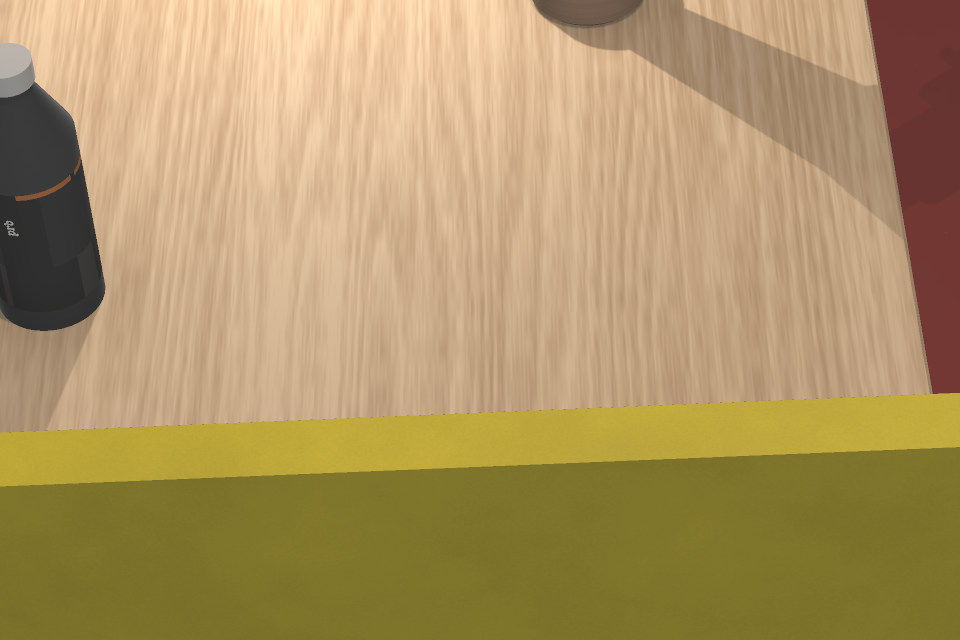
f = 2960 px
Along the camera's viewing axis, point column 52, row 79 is 6ft out.
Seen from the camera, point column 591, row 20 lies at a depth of 6ft.
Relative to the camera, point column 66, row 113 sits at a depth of 5ft.
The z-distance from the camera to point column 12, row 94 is 5ft.
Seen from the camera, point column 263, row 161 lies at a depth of 6ft.
